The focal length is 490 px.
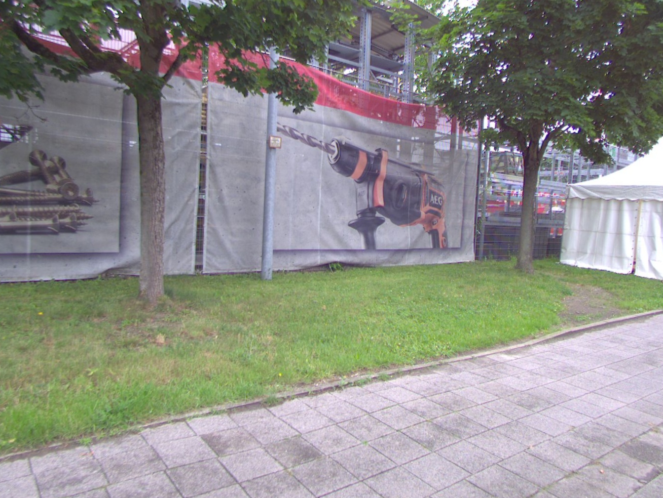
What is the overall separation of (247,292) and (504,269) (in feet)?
20.6

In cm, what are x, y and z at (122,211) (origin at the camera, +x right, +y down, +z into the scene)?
(-339, -59, 784)

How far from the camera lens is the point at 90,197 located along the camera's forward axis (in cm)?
756

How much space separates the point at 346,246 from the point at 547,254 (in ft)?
30.2

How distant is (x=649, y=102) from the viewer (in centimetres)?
854

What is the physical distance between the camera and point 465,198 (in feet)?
43.2

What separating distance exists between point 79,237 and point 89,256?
33cm

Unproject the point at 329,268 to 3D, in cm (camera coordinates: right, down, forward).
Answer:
(-5, 39, 1057)

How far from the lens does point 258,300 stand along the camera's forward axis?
6.83m

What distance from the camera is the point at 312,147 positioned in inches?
395

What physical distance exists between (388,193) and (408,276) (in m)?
2.53

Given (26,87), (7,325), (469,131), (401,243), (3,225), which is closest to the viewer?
(26,87)

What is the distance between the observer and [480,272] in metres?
10.5

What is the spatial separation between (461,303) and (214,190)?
4.67m

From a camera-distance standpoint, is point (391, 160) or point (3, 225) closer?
point (3, 225)

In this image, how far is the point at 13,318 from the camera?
4.98m

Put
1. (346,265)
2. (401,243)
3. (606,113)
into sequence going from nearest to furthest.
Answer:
(606,113), (346,265), (401,243)

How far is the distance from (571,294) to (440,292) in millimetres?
2888

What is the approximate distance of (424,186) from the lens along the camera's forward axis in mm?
12207

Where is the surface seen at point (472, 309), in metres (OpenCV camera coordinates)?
(2.06, 0.84, 7.21)

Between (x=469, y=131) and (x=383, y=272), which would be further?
(x=469, y=131)

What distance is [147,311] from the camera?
568 centimetres

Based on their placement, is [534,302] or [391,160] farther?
[391,160]
